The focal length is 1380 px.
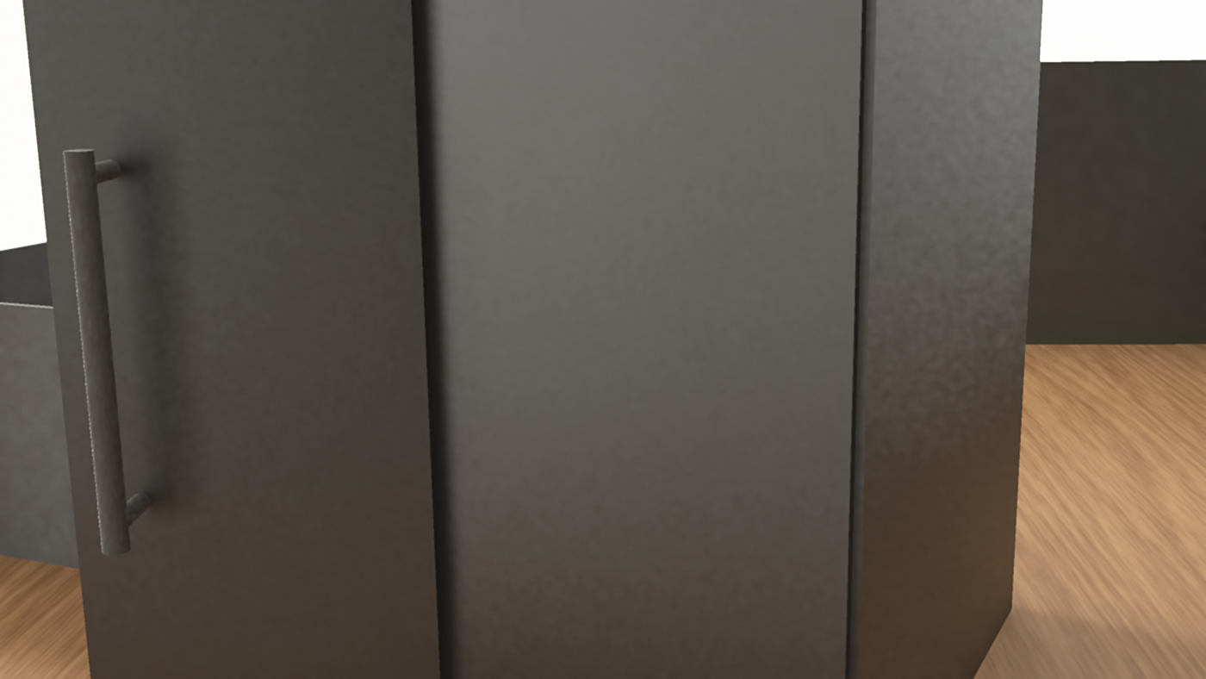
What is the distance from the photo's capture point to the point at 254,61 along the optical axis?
1.775 feet

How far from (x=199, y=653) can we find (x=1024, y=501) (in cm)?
61.6

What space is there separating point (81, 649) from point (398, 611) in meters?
0.278

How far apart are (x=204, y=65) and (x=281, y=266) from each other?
0.274ft

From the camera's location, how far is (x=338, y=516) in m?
0.580

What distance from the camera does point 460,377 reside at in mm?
568

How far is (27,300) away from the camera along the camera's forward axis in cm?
112.1

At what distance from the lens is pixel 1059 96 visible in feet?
4.799

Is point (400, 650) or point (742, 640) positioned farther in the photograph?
point (400, 650)

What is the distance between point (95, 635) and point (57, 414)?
1.014 ft

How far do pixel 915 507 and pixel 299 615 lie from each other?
26.4 cm

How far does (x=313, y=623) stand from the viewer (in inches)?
23.27

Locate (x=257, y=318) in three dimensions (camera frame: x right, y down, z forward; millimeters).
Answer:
(-140, -9, 563)

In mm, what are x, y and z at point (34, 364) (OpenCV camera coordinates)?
(-355, 15, 866)

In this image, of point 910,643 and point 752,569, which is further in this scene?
point 910,643

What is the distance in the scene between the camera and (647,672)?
1.819ft

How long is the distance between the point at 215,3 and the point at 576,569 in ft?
0.869

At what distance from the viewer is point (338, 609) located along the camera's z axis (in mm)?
589

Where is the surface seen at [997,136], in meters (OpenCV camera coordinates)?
(0.187, -0.096, 0.656)

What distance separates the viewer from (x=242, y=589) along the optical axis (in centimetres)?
58.9

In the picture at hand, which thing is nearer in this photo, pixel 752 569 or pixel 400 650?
pixel 752 569
